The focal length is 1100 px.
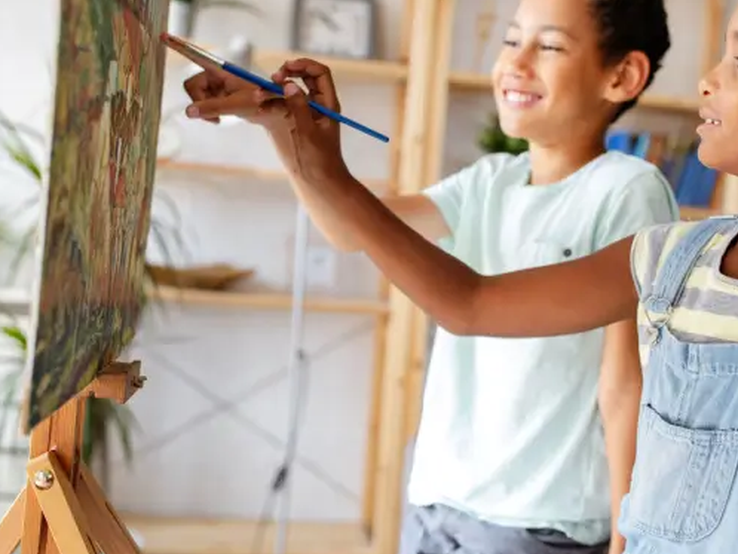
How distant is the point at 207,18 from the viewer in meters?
3.23

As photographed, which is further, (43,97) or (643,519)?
(43,97)

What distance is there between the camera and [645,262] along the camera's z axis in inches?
48.6

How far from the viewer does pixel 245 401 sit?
10.9ft

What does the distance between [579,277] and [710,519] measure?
0.35 m

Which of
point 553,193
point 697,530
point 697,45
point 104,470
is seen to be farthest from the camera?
point 697,45

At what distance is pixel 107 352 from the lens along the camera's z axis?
1.24m

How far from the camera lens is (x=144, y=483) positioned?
3.28 m

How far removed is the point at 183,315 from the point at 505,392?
1920 mm

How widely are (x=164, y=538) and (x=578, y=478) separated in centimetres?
183

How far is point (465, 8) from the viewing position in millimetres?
3379

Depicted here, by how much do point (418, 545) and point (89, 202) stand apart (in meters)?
0.76

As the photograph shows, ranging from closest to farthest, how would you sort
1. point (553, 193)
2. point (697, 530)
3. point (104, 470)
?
point (697, 530) → point (553, 193) → point (104, 470)

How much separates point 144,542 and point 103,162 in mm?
2018

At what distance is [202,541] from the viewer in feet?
9.91

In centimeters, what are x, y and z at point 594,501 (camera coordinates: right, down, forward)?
(30, 30, 145)

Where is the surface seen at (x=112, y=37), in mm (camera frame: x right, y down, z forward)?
(-249, -232, 1085)

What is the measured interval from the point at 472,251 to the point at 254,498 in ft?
6.23

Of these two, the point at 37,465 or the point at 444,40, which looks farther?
the point at 444,40

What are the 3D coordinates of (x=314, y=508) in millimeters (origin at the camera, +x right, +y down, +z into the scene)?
(-167, 707, 3372)

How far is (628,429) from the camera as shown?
4.58ft

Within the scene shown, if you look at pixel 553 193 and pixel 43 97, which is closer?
pixel 553 193

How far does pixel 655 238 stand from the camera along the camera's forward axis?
1249mm
